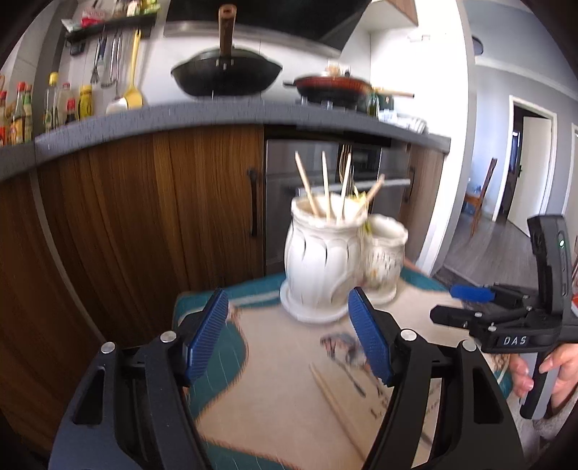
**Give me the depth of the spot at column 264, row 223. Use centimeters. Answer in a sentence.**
From the lens, the spot at column 264, row 223 is about 49.9 centimeters away.

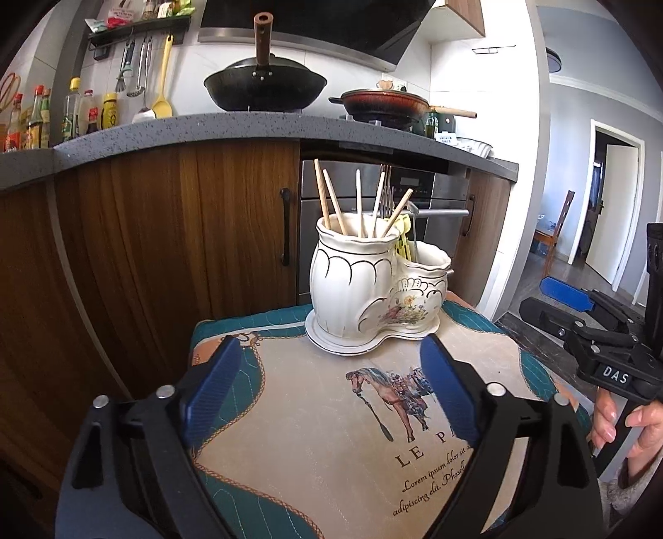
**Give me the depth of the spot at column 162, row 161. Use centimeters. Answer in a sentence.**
From the lens, the spot at column 162, row 161 is about 31.3 centimeters away.

